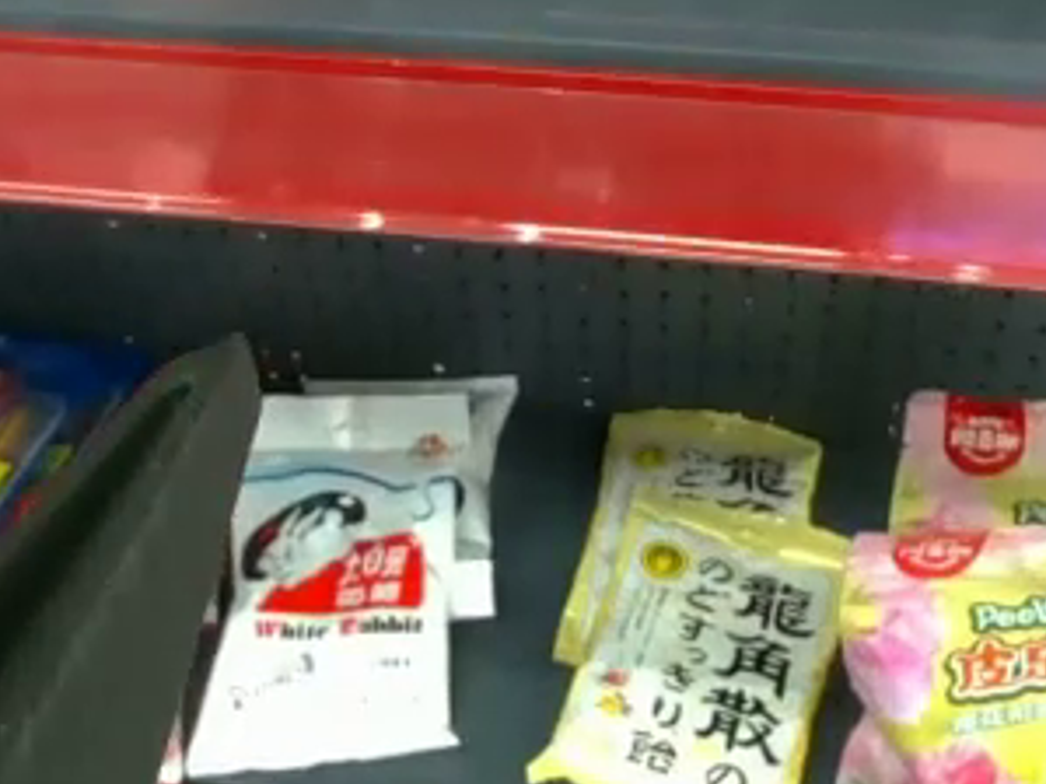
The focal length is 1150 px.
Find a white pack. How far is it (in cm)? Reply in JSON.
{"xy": [323, 691], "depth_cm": 60.0}
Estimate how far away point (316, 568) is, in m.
0.628
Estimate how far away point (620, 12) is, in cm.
26.6
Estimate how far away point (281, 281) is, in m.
0.732
